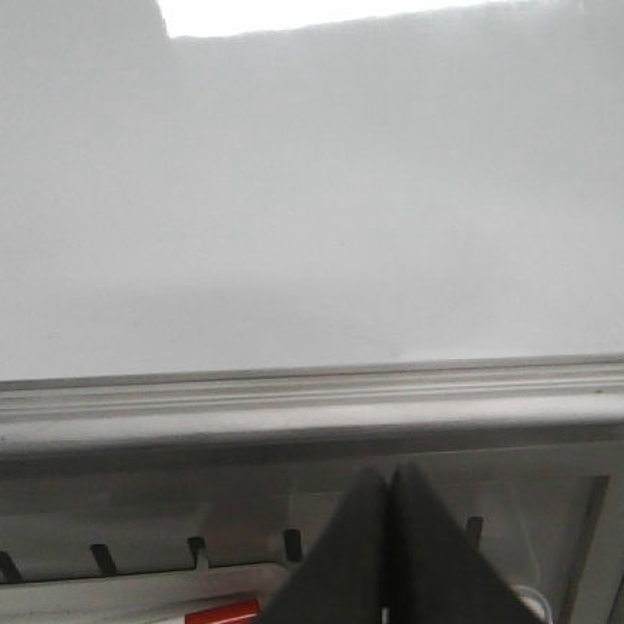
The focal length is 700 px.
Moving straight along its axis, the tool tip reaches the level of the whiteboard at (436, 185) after 9.9 cm.
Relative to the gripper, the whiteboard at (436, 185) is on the right.
